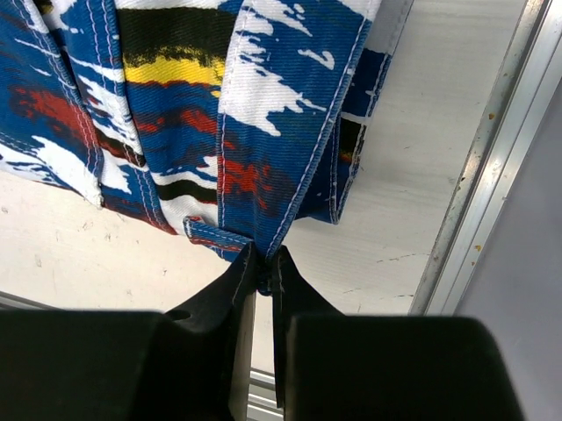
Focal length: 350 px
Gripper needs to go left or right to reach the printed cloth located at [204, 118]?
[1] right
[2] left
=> 2
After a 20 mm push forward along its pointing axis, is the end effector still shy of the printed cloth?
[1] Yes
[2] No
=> 1
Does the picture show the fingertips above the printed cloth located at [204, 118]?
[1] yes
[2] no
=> 2
